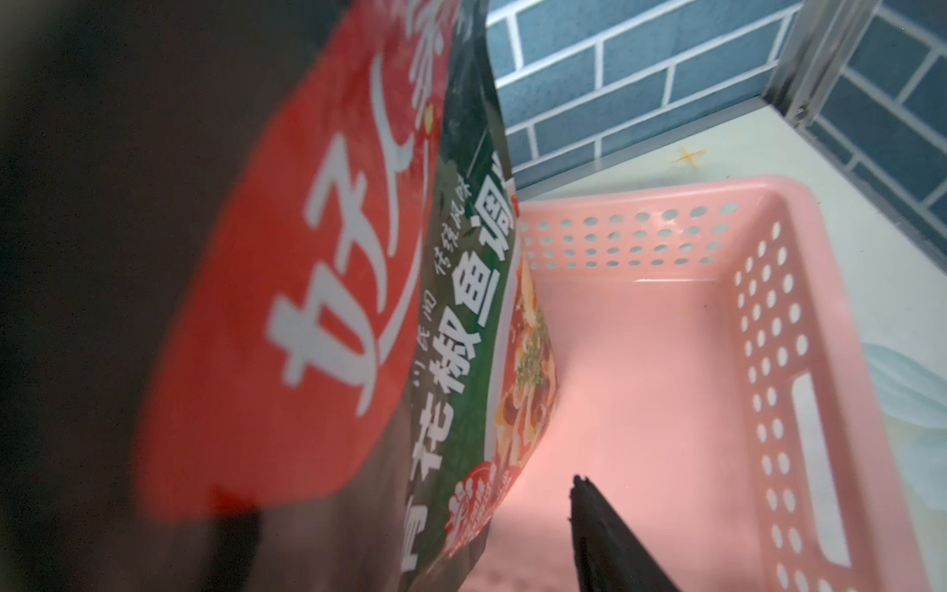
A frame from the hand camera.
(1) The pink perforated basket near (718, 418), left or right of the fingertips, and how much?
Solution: 14.7 centimeters right
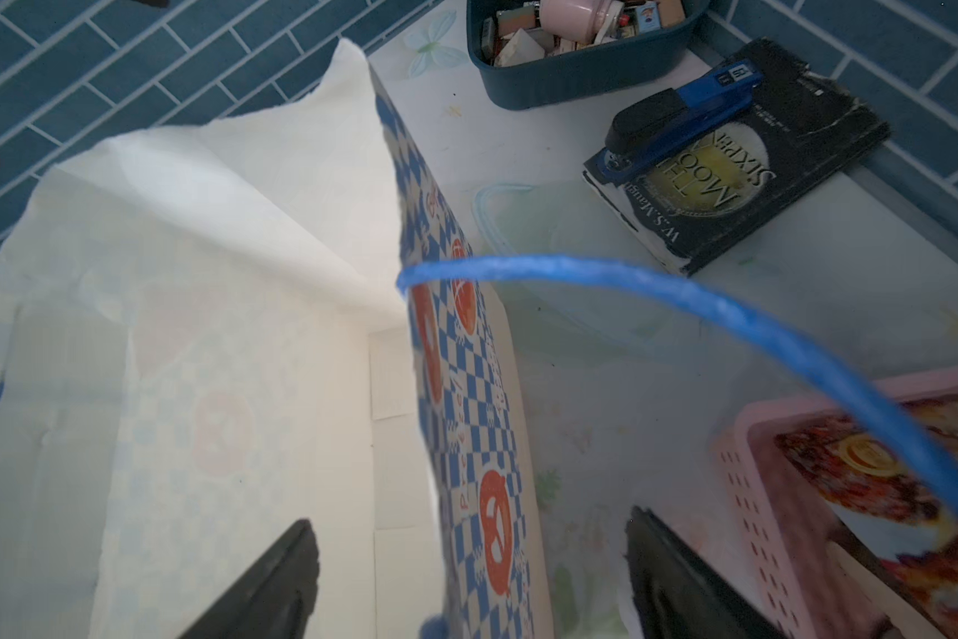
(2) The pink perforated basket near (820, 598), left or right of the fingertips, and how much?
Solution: 25.6 centimeters right
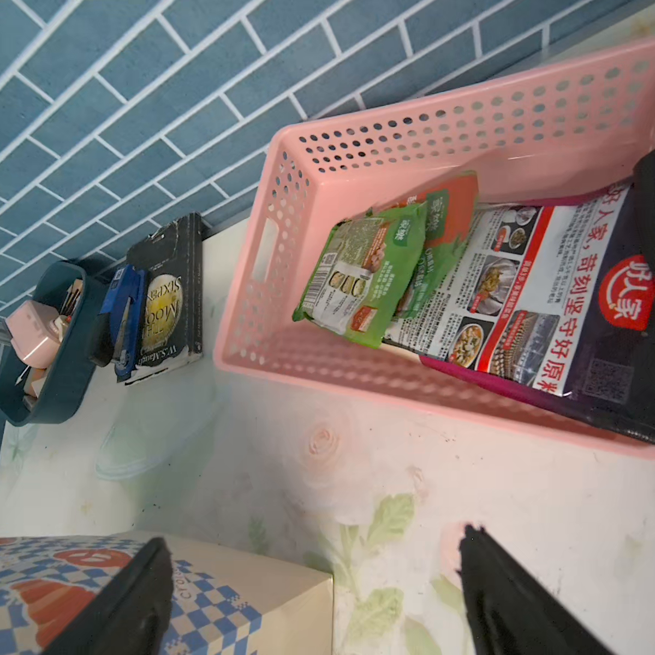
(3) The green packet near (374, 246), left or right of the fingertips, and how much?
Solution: 6.1 centimeters right
